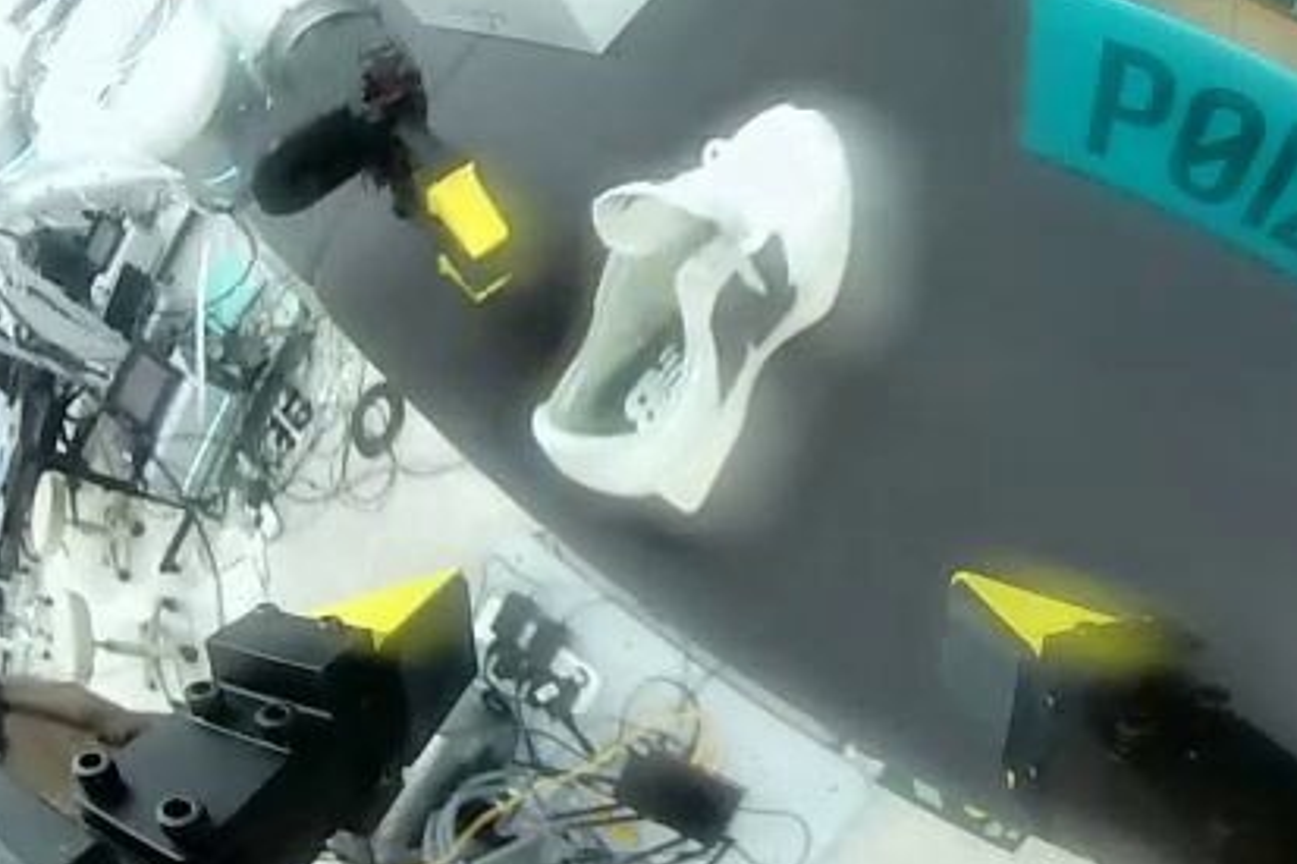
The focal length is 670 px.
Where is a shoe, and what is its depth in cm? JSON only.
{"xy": [727, 259], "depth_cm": 34.2}
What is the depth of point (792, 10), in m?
0.545
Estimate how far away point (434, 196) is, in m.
0.316
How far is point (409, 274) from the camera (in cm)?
58.3
